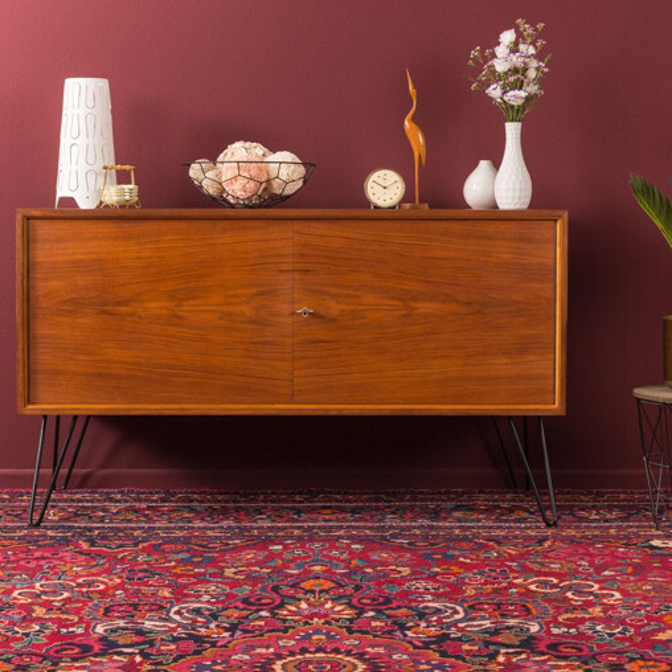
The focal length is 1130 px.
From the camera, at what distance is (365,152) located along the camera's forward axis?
3.91 metres

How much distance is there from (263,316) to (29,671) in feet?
4.66

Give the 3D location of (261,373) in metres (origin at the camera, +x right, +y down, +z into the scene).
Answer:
(-0.22, 0.11, 3.38)

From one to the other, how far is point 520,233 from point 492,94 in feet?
1.71

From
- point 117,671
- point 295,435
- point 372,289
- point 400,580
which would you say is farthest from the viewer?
point 295,435

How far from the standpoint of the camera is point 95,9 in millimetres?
3854

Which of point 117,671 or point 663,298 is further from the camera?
point 663,298

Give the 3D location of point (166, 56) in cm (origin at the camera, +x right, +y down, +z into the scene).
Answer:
(-58, -96, 387)

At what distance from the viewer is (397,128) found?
3906 mm

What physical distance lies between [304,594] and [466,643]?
1.60 ft

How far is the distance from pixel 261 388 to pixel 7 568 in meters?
0.90

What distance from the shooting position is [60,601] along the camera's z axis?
2666 millimetres

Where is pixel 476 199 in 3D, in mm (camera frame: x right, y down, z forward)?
(455, -443, 3676)

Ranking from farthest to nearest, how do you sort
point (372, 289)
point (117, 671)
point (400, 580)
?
point (372, 289) → point (400, 580) → point (117, 671)

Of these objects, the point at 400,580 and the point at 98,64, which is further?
the point at 98,64

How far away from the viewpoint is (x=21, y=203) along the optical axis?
12.7 feet

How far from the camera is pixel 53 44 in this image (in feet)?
12.6

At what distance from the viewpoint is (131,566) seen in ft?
9.74

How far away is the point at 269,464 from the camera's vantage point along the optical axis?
13.0 feet

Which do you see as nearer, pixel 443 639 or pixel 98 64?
pixel 443 639

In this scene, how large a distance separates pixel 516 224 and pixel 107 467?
165 cm

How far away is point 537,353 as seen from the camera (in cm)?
341

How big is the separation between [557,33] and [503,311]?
1115mm
